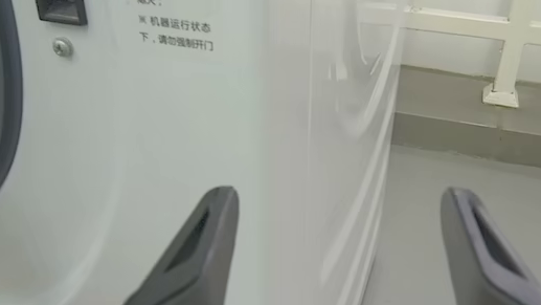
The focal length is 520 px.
What depth would a depth sensor at the camera report for pixel (51, 262)? Roughly is fine. Tell me briefly.
=> I'd estimate 30 centimetres.
How much distance separates the camera from pixel (458, 72)? Roughly is fine. Tell me briefly.
=> It's roughly 101 centimetres from the lens.
Tell me how far into the scene pixel (312, 89) sits, measured from the camera. Roughly is fine. Tell me briefly.
=> 22 centimetres, roughly.
Compute the norm of the vector from pixel (496, 140) to pixel (80, 199). Roughly is fine. Tell me briefly.
=> Roughly 81 centimetres.
Is pixel (71, 248) further back in the scene than pixel (383, 270)? Yes or no?
=> no
please estimate depth for pixel (80, 199)
Roughly is fine. Tell me briefly.
=> It's 26 centimetres away.
Tell me the distance between the camera and pixel (496, 140). Roughly is fine. Tell me briefly.
=> Estimated at 90 centimetres.
